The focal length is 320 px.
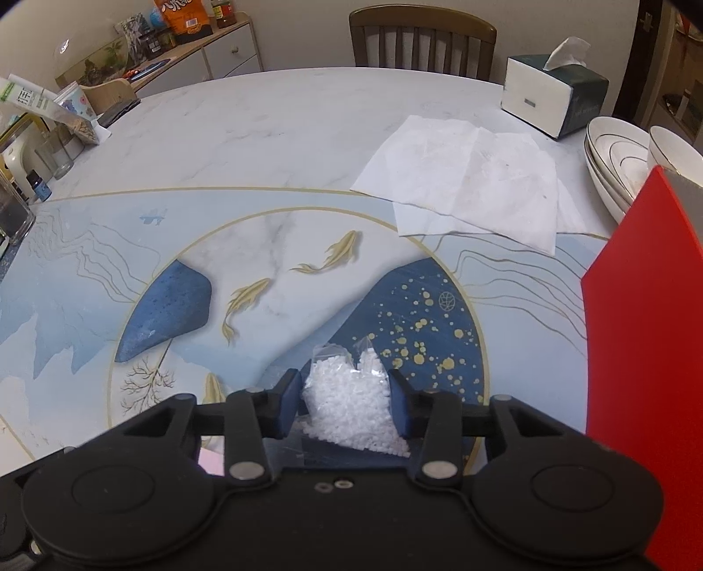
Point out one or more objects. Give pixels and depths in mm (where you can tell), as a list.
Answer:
- tissue box (548, 94): 244 mm
- wooden chair (423, 17)
- red container (641, 374)

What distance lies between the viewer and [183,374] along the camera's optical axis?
183mm

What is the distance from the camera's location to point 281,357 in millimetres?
183

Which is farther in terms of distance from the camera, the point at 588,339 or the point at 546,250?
the point at 546,250

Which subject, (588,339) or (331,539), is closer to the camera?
(331,539)

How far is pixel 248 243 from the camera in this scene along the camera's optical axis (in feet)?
0.763

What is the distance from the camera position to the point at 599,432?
125 mm

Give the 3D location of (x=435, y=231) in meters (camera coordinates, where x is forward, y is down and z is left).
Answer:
(0.220, -0.048, -0.064)

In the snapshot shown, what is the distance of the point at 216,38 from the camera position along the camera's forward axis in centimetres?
68.2

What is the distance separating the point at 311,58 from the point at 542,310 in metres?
1.150

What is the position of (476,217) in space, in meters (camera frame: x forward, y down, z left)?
(0.222, -0.061, -0.097)

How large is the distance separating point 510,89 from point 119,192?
471 millimetres

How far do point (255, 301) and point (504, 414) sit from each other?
165 millimetres

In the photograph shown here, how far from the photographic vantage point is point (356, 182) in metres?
0.255

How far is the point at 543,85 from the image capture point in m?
0.242

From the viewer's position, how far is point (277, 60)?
93.7cm

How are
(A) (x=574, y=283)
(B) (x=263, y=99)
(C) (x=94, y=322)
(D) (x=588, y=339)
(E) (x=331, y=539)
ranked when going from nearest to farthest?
1. (E) (x=331, y=539)
2. (D) (x=588, y=339)
3. (A) (x=574, y=283)
4. (C) (x=94, y=322)
5. (B) (x=263, y=99)

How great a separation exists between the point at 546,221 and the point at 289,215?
202mm
